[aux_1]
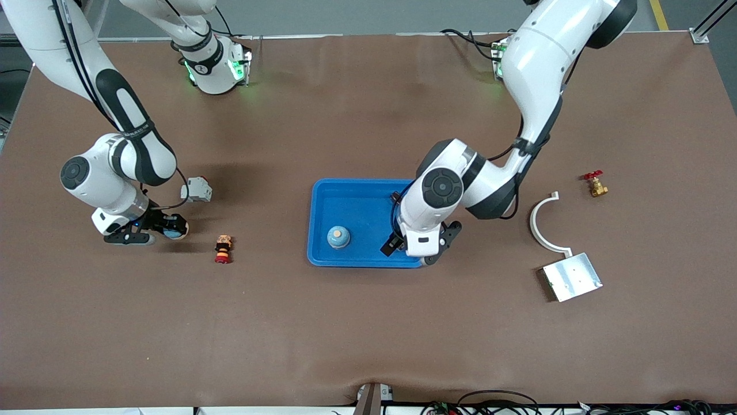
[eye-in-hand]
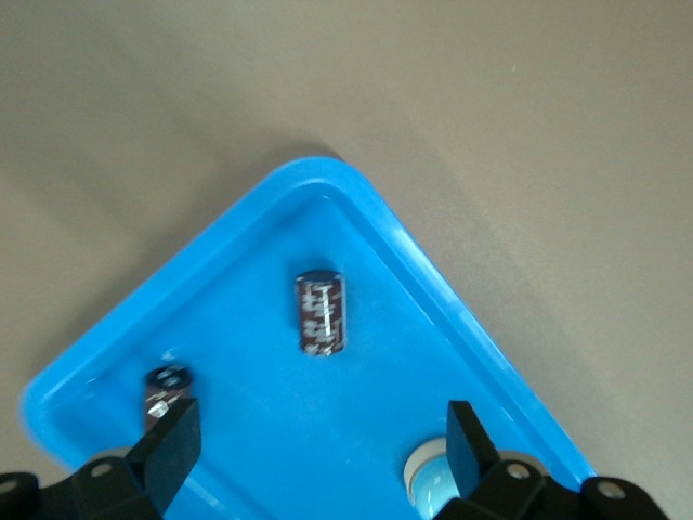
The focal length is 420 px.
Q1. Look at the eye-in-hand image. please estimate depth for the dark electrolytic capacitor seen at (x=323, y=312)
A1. 25.1 cm

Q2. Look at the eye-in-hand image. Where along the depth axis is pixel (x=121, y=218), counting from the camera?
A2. 25.9 cm

